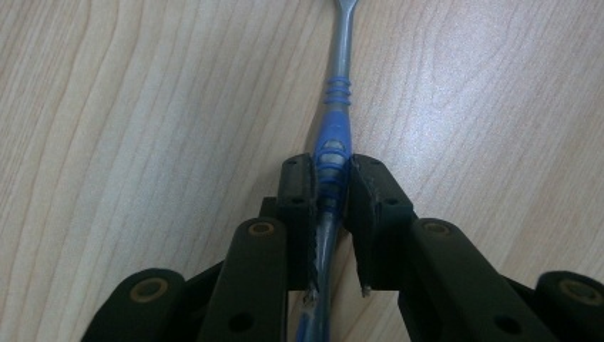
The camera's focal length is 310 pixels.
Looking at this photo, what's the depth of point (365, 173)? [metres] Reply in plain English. It's about 0.084 m away.
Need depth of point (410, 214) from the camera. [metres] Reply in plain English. It's 0.072 m away.
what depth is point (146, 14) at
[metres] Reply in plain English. It's roughly 0.109 m from the lens.
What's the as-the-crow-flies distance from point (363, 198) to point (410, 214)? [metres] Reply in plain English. Approximately 0.013 m.
